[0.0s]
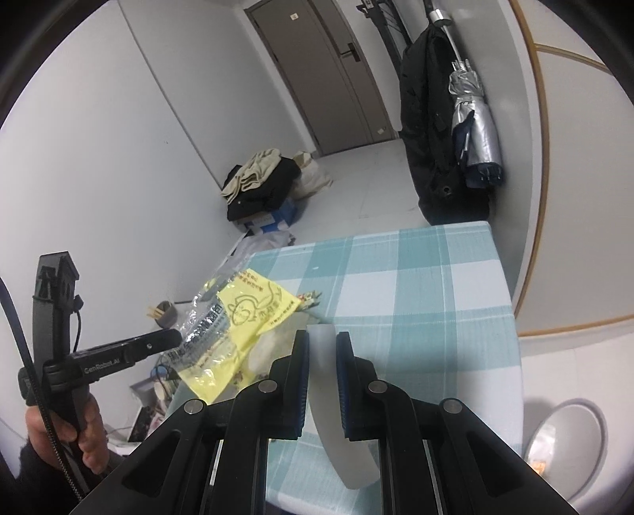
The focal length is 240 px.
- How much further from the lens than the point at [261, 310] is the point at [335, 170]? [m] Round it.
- 1.7 metres
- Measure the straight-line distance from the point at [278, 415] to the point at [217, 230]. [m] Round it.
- 1.4 metres
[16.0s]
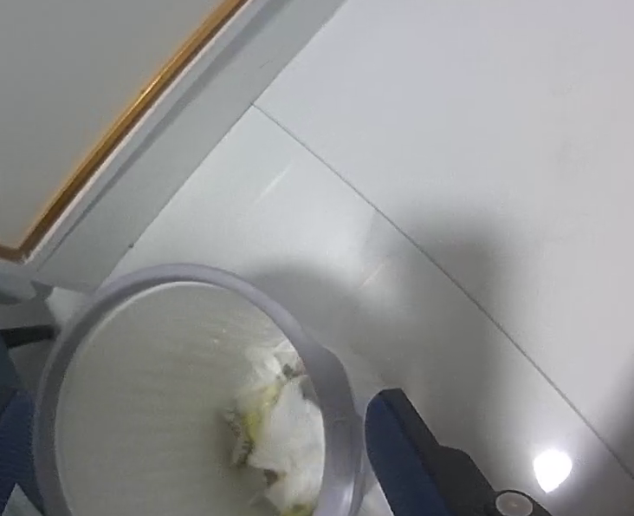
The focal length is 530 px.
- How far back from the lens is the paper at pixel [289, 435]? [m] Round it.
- 0.4 metres
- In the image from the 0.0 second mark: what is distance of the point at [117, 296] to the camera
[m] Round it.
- 0.8 metres
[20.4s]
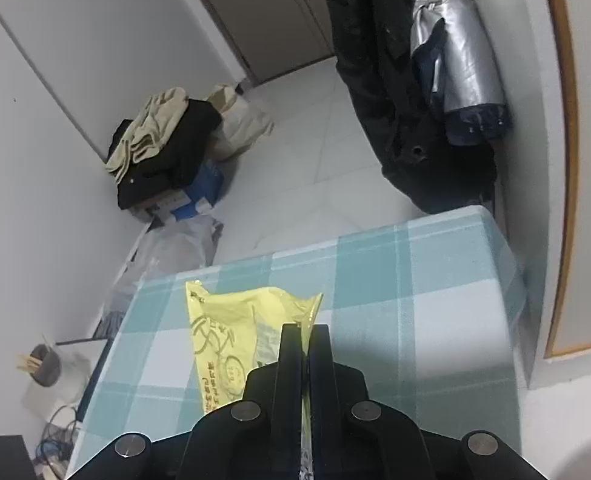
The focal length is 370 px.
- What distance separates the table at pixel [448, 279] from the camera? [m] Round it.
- 0.3 metres
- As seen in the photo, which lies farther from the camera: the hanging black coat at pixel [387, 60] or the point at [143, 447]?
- the hanging black coat at pixel [387, 60]
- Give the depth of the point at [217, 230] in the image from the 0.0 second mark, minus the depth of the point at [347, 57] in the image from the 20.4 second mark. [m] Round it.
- 0.9 metres
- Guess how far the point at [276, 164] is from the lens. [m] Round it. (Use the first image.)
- 1.3 metres
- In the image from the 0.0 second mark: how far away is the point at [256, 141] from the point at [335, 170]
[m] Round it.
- 0.7 metres
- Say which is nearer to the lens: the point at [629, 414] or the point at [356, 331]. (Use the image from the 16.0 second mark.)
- the point at [629, 414]
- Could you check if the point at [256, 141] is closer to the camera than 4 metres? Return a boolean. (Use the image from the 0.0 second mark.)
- true
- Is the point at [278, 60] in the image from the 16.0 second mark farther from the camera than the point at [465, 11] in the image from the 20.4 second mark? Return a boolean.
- true
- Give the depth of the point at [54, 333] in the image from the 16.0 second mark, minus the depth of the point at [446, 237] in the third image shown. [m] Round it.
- 0.3 metres
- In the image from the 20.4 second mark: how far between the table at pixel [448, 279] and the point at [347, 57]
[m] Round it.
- 0.3 metres
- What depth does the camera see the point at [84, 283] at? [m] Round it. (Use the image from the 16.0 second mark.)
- 0.6 metres
